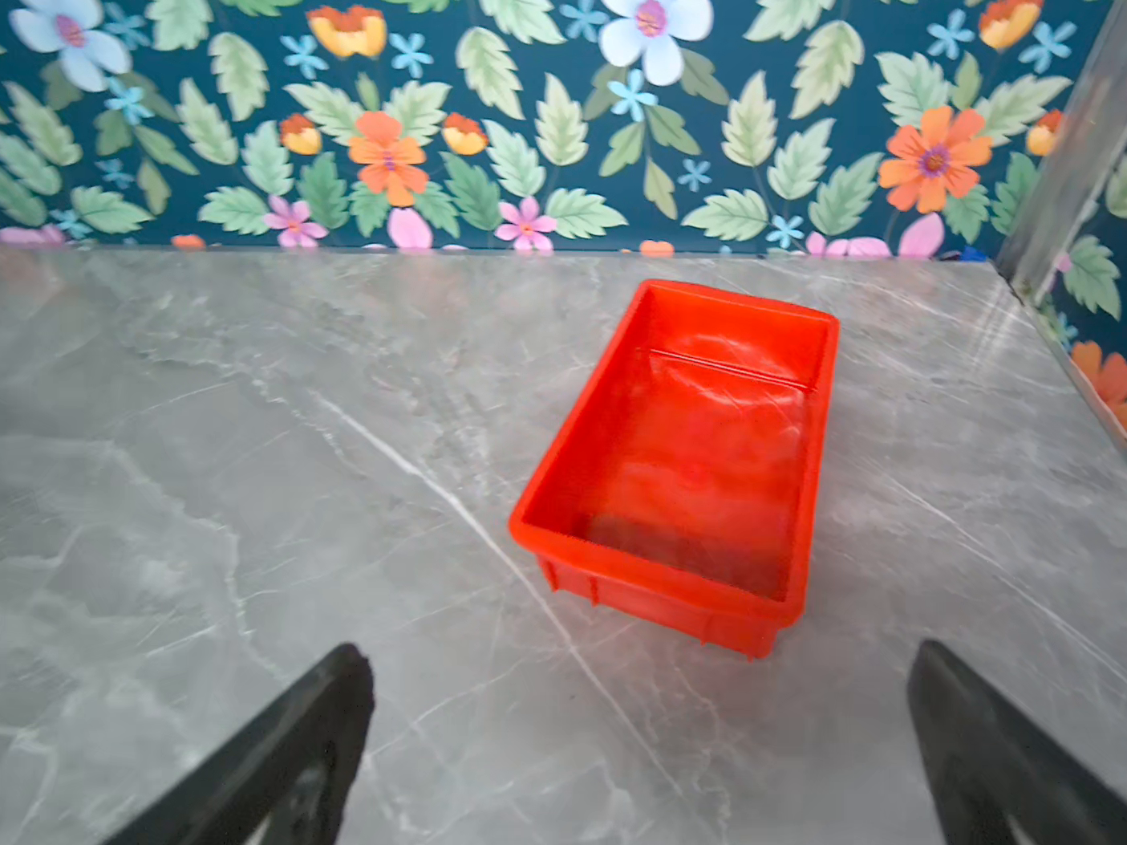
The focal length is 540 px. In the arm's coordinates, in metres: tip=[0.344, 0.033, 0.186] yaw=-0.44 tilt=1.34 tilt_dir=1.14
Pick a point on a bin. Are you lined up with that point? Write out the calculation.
Bin: at (677, 463)
Going straight down, the gripper lands: below the picture
Offset right in the picture ~ 0.025 m
Offset up in the picture ~ 0.177 m
Picture right, in the arm's axes = (cos(yaw), sin(yaw)) = (cos(-0.44), sin(-0.44)) = (0.905, -0.426)
Picture up, in the arm's axes = (-sin(yaw), cos(yaw)) = (0.426, 0.905)
Move = offset right * picture right + offset up * picture up = 0.025 * (0.905, -0.426) + 0.177 * (0.426, 0.905) = (0.098, 0.150) m
New position = tip + move = (0.344, 0.033) + (0.098, 0.150) = (0.442, 0.183) m
Length of the move = sqrt(0.098**2 + 0.150**2) = 0.179 m
Lined up (within 0.02 m)? 0.179 >= 0.02, so no
